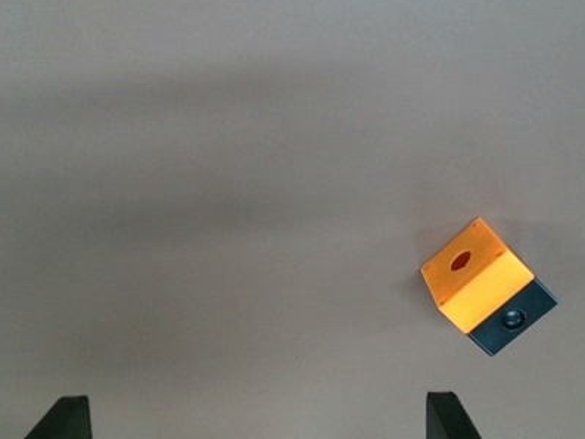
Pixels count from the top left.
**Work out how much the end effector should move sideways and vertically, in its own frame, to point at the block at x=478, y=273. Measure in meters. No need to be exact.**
Right: 0.15 meters, down: 0.03 meters.

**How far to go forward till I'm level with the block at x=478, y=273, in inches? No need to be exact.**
11 inches.

